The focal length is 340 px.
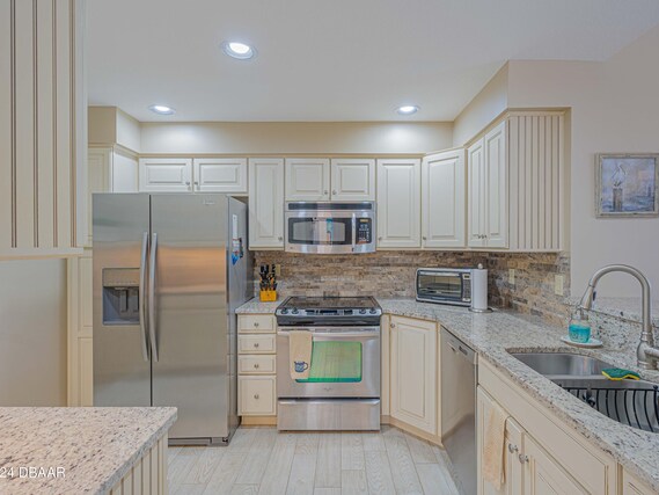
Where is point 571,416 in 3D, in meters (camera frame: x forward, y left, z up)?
(0.98, -0.73, -0.51)

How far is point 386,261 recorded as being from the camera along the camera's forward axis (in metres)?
3.31

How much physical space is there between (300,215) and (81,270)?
70.5 inches

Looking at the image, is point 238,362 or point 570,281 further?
point 238,362

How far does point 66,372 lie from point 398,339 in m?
2.69

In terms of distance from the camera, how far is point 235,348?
104 inches

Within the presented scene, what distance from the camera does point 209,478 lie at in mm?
2152

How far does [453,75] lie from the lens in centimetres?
218

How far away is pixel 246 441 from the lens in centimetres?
254

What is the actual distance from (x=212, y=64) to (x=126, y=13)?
51 cm

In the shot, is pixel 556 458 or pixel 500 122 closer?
pixel 556 458

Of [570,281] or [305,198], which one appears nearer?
[570,281]

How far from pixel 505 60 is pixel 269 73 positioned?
1.46 metres

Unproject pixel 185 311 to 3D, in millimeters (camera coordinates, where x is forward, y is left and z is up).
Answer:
(2464, 1022, -455)

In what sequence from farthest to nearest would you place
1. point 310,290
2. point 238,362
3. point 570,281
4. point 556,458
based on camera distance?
point 310,290 > point 238,362 > point 570,281 > point 556,458

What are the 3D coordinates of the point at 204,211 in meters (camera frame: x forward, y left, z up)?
(2.47, 0.89, 0.26)

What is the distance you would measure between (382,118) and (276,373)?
2.30 metres

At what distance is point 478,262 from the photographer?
3.25 metres

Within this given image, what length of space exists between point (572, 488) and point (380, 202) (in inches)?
92.5

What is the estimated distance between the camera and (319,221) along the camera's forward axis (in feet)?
9.61

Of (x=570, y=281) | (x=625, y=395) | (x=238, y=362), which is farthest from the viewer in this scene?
(x=238, y=362)

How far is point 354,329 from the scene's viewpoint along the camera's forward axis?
2582 millimetres

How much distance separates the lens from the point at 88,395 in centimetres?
284
